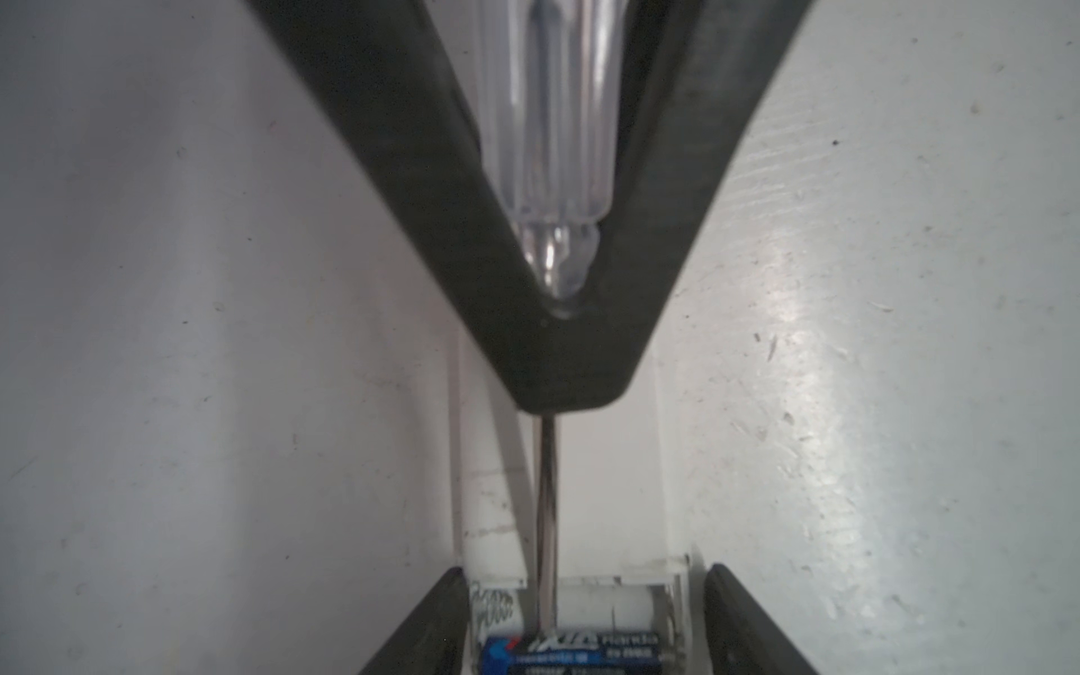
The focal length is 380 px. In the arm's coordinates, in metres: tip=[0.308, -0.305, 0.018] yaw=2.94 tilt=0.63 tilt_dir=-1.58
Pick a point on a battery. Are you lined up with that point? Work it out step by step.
Battery: at (570, 651)
Spot straight below the gripper: (577, 588)
Error right in the picture ~ 0.000 m
Error up in the picture ~ -0.009 m
Picture right, in the arm's axes = (cos(yaw), sin(yaw)) = (cos(2.94), sin(2.94)) = (-0.980, 0.200)
Picture up, in the arm's axes = (-sin(yaw), cos(yaw)) = (-0.200, -0.980)
Move = error right * picture right + error up * picture up = 0.000 * (-0.980, 0.200) + (-0.009) * (-0.200, -0.980) = (0.002, 0.009) m
New position = tip + move = (0.308, -0.305) + (0.002, 0.009) = (0.310, -0.296) m
Length of the move = sqrt(0.002**2 + 0.009**2) = 0.009 m
Lined up (within 0.02 m)? 0.009 < 0.02, so yes
